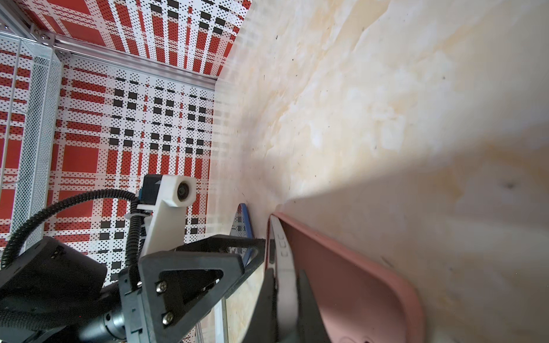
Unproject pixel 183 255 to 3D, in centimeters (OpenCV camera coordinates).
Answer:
(-7.2, 6.2, 15.9)

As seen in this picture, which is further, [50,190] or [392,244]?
[50,190]

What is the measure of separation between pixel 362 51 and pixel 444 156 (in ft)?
0.26

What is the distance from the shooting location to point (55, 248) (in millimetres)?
181

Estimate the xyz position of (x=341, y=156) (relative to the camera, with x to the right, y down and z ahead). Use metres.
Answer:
(0.046, -0.010, 0.133)

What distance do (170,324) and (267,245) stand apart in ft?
0.32

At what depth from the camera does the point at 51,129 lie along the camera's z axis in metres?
0.51

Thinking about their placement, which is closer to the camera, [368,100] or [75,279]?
[368,100]

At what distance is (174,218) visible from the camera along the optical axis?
21.9 centimetres

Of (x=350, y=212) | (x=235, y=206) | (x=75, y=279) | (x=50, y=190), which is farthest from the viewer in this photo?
(x=50, y=190)

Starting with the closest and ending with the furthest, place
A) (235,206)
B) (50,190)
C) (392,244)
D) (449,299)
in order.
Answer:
(449,299) < (392,244) < (235,206) < (50,190)

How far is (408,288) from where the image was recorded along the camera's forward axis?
90mm

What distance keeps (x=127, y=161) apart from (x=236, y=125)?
1.440ft

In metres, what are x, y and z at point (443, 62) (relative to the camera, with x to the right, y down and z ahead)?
(0.074, -0.044, 0.083)

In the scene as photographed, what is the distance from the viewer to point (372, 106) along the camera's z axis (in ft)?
0.38

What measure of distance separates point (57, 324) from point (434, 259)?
0.918 ft

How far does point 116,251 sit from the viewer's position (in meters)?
0.59

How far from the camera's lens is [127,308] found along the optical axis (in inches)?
6.27

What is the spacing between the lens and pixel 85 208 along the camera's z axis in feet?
1.86

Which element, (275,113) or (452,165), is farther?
(275,113)

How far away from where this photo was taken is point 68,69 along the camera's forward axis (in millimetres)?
561

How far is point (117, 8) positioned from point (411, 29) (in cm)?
61.6

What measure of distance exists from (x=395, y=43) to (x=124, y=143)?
72.5 centimetres
